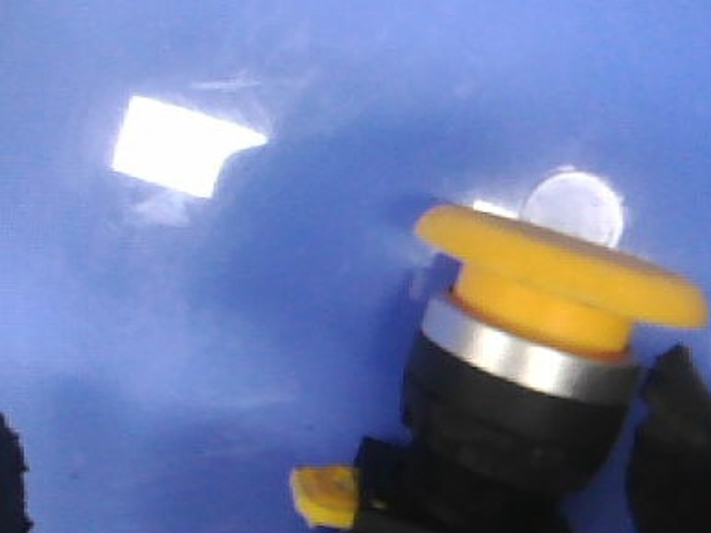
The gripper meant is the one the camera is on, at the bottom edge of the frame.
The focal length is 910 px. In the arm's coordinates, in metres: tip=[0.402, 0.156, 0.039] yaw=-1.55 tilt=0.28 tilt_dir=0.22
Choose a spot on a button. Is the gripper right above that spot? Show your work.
Button: at (509, 408)
Spot straight below the gripper: (324, 496)
Offset right in the image ≈ 0.023 m
Offset up in the image ≈ 0.015 m
Image right, in the arm's axes = (cos(yaw), sin(yaw)) = (cos(-1.55), sin(-1.55)) = (0.021, -1.000)
Image up, in the arm's axes = (-sin(yaw), cos(yaw)) = (1.000, 0.021)
Move = offset right · image right + offset up · image up = 0.023 · (0.021, -1.000) + 0.015 · (1.000, 0.021) = (0.015, -0.023) m
New position = tip + move = (0.402, 0.156) + (0.015, -0.023) = (0.417, 0.133) m
Distance to move = √(0.015² + (-0.023)²) = 0.027 m
Lined up (within 0.02 m)? 0.027 ≥ 0.02, so no
